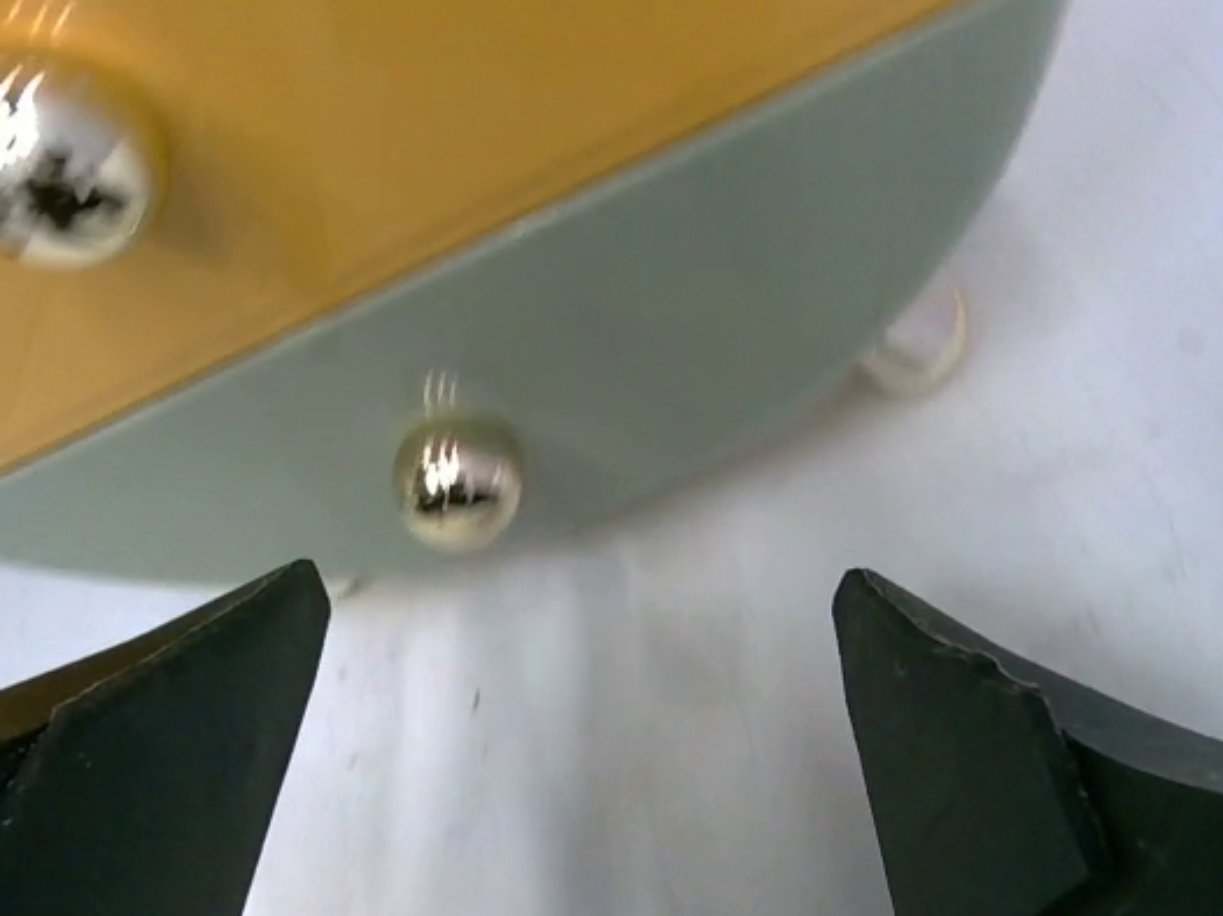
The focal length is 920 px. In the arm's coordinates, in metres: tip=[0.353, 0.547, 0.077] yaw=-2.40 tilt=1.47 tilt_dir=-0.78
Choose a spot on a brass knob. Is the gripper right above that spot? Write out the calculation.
Brass knob: pixel (47, 148)
Spot straight below the gripper: (678, 682)
Offset right in the picture ≈ -0.009 m
Offset up in the picture ≈ 0.007 m
Picture right, in the arm's axes = (cos(yaw), sin(yaw)) = (cos(-2.40), sin(-2.40)) = (-0.737, -0.675)
Picture up, in the arm's axes = (-sin(yaw), cos(yaw)) = (0.675, -0.737)
Move = offset right × picture right + offset up × picture up = -0.009 × (-0.737, -0.675) + 0.007 × (0.675, -0.737) = (0.011, 0.001) m
New position = tip + move = (0.353, 0.547) + (0.011, 0.001) = (0.364, 0.548) m
Length of the move = √(0.011² + 0.001²) = 0.011 m
Lined up (within 0.02 m)? 0.011 < 0.02, so yes
